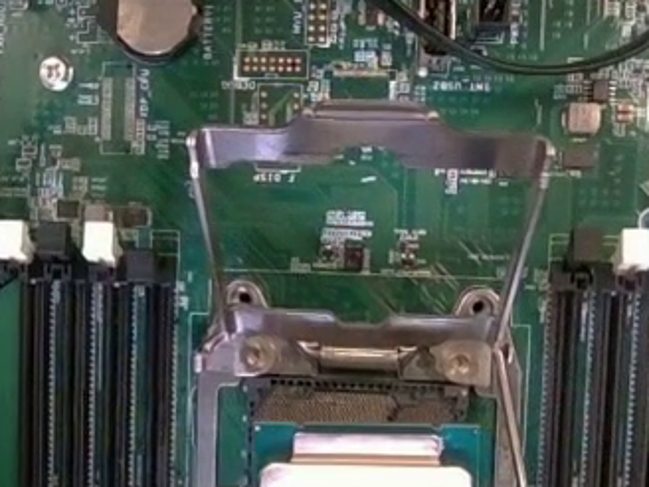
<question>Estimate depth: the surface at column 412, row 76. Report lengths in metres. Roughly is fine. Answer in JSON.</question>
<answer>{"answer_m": 0.19}</answer>
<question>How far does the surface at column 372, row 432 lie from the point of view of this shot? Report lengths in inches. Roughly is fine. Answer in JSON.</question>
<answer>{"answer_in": 6}</answer>
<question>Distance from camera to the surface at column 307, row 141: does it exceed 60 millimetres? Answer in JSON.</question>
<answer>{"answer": true}</answer>
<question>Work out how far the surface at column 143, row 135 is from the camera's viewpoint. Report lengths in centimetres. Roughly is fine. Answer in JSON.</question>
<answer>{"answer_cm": 19}</answer>
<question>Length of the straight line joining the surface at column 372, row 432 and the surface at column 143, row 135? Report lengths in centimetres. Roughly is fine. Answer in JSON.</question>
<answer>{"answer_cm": 9}</answer>
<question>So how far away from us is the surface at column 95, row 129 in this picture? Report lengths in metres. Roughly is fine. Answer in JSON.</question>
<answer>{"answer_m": 0.19}</answer>
